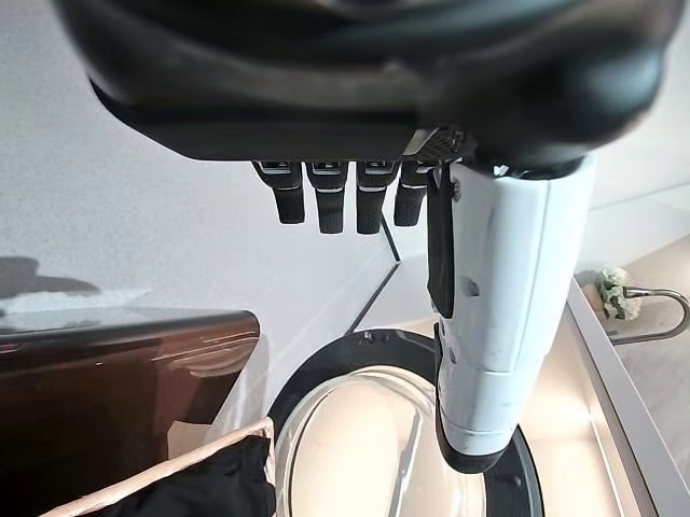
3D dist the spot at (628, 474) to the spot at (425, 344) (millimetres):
295
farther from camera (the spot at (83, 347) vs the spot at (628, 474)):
spot at (628, 474)
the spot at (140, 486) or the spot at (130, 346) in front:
spot at (140, 486)
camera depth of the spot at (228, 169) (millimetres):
951
